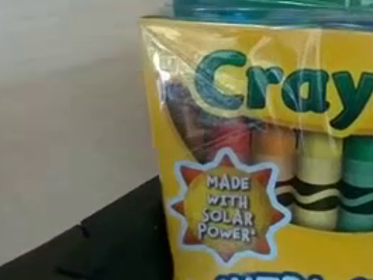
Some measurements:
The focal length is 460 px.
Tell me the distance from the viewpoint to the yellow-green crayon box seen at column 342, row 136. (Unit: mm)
68mm
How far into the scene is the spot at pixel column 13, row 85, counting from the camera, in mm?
113mm
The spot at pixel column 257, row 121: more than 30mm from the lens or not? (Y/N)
Y
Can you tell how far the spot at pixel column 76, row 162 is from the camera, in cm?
11.9cm
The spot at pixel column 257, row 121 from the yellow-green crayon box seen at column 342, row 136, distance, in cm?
1.4cm
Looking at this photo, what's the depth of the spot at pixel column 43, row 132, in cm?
11.7cm
